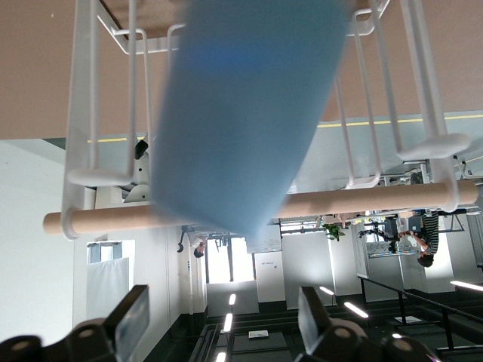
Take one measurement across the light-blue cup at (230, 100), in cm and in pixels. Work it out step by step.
Actual span ~ 6.9 cm
Edge pixels: (168, 82), (315, 126)
Apparent span = sqrt((315 - 168)**2 + (126 - 82)**2) = 153 px
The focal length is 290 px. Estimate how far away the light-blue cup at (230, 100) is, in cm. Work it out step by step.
Distance = focal length * actual span / apparent span = 290 * 6.9 / 153 = 13.1 cm
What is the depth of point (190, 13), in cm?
12.4
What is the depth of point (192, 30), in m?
0.122
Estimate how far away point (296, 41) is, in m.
0.125
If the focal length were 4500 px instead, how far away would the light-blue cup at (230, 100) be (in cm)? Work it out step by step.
Distance = focal length * actual span / apparent span = 4500 * 6.9 / 153 = 202.9 cm
